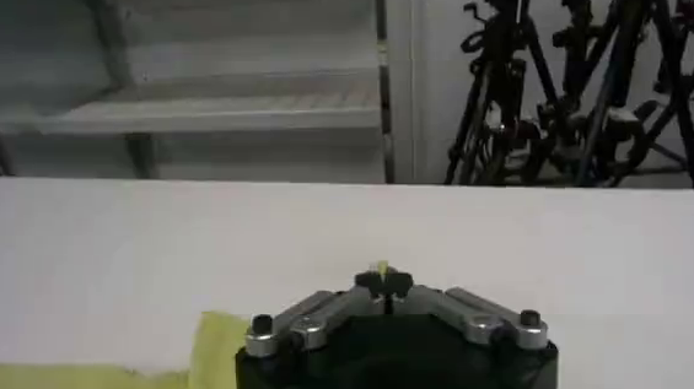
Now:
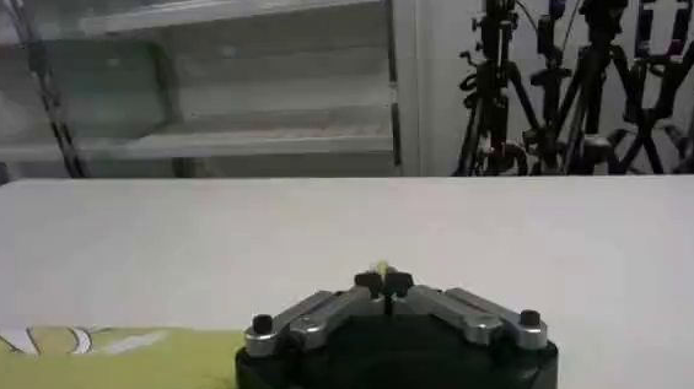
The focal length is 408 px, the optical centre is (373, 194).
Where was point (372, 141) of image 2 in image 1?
[357, 115]
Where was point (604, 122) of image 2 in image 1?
[634, 92]
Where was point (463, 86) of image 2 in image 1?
[465, 46]
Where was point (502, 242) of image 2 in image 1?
[575, 332]
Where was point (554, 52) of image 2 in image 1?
[582, 4]
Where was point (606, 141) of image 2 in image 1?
[633, 116]
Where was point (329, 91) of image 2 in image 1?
[306, 51]
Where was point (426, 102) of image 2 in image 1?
[421, 65]
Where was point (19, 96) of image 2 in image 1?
out of view
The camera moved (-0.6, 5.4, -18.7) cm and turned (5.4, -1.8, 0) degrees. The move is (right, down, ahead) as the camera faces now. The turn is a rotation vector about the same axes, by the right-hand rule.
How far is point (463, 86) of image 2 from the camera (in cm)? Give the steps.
Match in image 1: (465, 46)
Lens distortion: small
Without the rotation = (465, 46) rotated by (-5.4, 1.8, 0) degrees = (476, 87)
Parallax in x = 476 - 463 = 13 px
Pixels from centre = 476 - 373 = 103 px
Depth = (focal length * move right - pixels from centre * move ahead) / parallax = (408 * (-0.6) - 103 * (-18.7)) / 13 = (-244.8 - (-1926.1)) / 13 = 1681.3 / 13 = 129.3 cm
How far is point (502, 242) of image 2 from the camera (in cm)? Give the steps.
Match in image 1: (575, 332)
Lens distortion: small
Without the rotation = (575, 332) rotated by (-5.4, 1.8, 0) degrees = (599, 379)
Parallax in y = 379 - 242 = 137 px
Pixels from centre = 379 - 194 = 185 px
Depth = (focal length * move down - pixels from centre * move ahead) / parallax = (408 * 5.4 - 185 * (-18.7)) / 137 = (2203.2 - (-3459.5)) / 137 = 5662.7 / 137 = 41.3 cm
